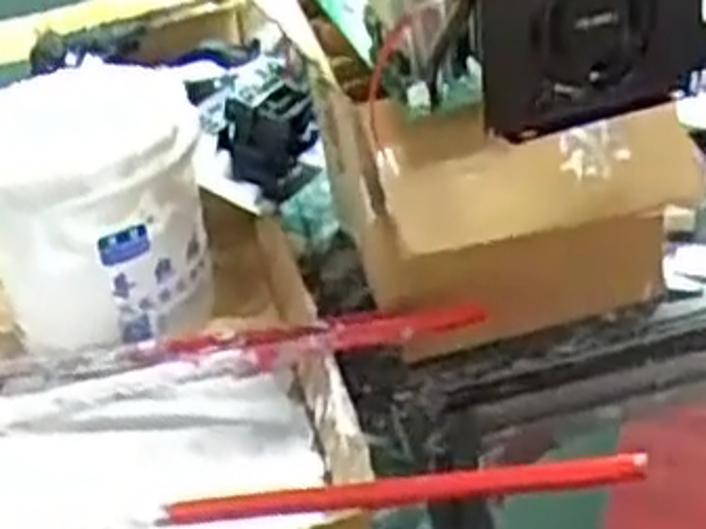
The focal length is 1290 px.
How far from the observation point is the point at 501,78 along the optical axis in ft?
1.599

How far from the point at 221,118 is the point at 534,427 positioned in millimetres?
287

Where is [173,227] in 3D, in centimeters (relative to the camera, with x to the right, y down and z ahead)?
(-9.3, -1.9, 66.4)

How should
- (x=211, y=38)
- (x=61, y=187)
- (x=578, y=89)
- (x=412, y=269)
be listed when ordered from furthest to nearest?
(x=211, y=38), (x=61, y=187), (x=412, y=269), (x=578, y=89)

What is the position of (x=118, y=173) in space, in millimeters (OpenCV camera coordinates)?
(-112, -44, 619)

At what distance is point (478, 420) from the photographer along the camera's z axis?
0.640 metres

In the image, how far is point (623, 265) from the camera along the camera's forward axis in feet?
1.938

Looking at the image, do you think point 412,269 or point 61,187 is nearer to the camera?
point 412,269

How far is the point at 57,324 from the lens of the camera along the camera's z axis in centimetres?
66.2

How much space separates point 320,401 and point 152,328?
0.116 meters

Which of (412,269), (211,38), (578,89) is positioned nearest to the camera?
(578,89)

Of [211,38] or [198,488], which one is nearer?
[198,488]

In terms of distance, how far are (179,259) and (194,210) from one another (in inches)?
1.04

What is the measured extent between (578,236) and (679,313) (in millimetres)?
114

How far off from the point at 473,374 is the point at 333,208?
0.669ft

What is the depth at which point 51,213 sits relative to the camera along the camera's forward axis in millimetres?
620

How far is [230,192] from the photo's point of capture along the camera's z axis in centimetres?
74.7

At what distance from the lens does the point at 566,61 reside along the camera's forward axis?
1.597ft

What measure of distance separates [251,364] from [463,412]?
0.357 ft

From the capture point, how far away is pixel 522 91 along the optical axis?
1.603 ft

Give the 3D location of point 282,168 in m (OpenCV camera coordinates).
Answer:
(-0.043, -0.058, 0.782)

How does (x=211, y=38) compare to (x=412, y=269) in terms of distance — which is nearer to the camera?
(x=412, y=269)

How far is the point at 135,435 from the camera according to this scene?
2.025ft
